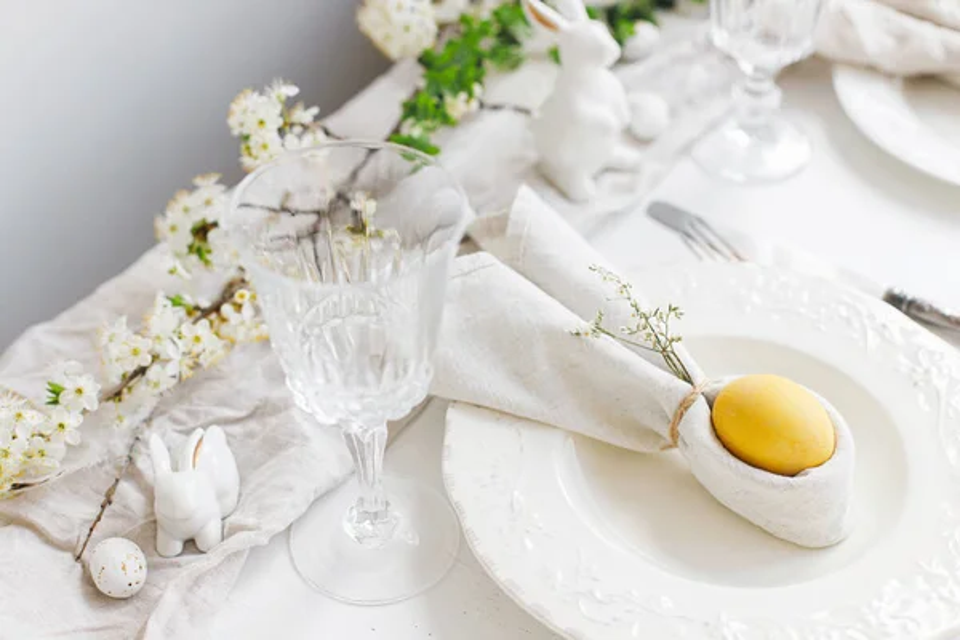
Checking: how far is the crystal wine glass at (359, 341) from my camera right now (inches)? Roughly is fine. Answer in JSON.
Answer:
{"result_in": 26}
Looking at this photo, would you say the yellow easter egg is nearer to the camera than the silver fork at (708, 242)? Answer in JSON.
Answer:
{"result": true}
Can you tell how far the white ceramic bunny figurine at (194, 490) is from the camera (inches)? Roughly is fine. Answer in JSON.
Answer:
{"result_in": 28}
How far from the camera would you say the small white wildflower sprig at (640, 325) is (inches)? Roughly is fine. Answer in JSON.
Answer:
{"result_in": 29}
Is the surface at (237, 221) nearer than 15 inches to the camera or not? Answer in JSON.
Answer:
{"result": false}
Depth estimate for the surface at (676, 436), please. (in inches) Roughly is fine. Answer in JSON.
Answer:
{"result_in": 29}
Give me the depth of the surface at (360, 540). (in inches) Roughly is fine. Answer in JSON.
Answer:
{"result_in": 29}
